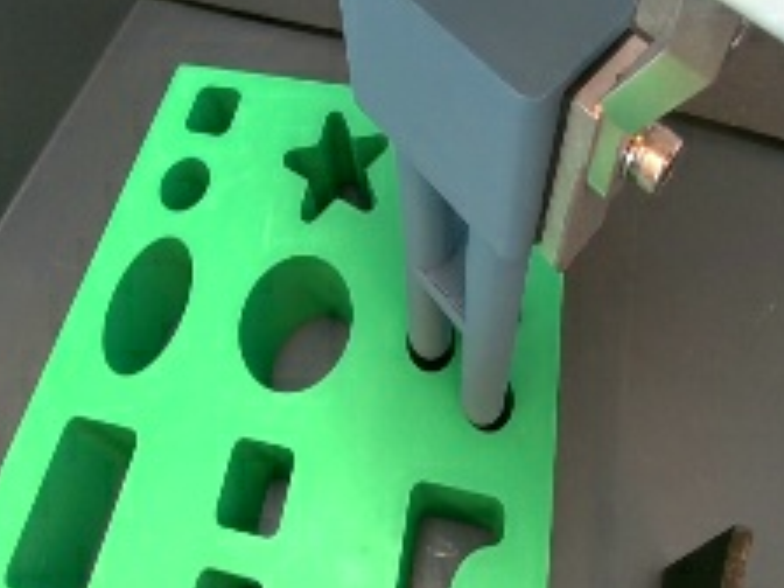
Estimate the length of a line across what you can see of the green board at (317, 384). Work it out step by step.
Physical size ≈ 22.9 cm
Opposite edges: (45, 371), (556, 396)
Size in the image = √((556 - 45)² + (396 - 371)²) = 512 px
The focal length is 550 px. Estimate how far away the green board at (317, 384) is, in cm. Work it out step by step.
Distance = focal length · physical size / size in the image = 550 · 22.9 / 512 = 24.6 cm
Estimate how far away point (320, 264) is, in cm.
27.0
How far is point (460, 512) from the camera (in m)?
0.24
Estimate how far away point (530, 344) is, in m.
0.24
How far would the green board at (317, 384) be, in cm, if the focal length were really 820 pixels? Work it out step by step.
Distance = focal length · physical size / size in the image = 820 · 22.9 / 512 = 36.7 cm
